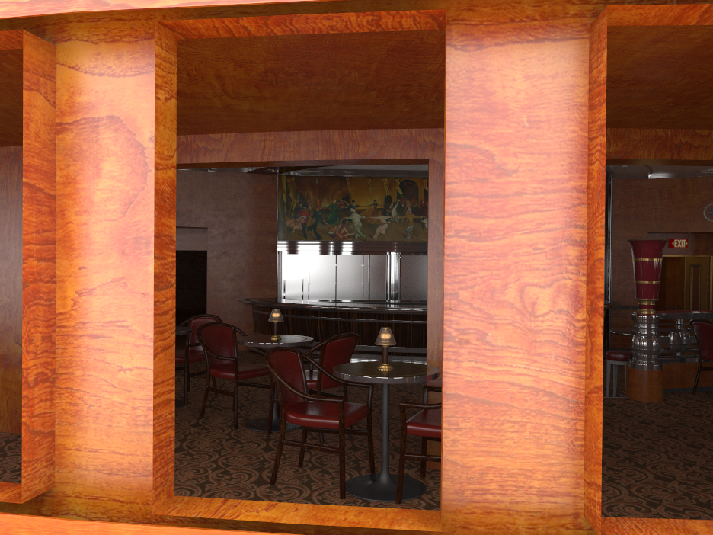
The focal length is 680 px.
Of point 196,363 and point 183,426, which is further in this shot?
point 196,363

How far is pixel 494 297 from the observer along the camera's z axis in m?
2.01

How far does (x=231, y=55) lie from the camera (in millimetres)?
2917

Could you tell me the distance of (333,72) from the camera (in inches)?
125

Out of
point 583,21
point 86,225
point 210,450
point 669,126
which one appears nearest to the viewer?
point 583,21

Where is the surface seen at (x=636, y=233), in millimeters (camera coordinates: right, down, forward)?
(5773, -699, 14031)

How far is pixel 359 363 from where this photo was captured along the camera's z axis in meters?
4.27

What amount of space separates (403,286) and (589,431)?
12.3m

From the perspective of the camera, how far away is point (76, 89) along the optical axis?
7.13ft

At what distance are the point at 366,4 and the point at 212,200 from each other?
11765mm

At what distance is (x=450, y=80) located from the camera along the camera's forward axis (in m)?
2.02

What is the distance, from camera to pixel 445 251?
2019mm

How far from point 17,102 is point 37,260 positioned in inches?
84.2

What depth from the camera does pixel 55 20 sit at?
2184 millimetres

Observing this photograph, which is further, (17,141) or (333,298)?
(333,298)

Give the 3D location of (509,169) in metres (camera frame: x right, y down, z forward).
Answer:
(0.45, -0.29, 2.01)

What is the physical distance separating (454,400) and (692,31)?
1.73m

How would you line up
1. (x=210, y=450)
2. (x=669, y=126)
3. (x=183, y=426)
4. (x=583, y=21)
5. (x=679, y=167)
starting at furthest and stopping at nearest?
(x=679, y=167)
(x=183, y=426)
(x=210, y=450)
(x=669, y=126)
(x=583, y=21)

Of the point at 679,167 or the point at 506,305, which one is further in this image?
the point at 679,167

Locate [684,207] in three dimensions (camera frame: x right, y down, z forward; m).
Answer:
(6.63, -1.21, 13.78)

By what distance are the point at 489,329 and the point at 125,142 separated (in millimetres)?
1282

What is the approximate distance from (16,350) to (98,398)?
3.58 metres

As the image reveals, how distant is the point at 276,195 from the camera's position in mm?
13731
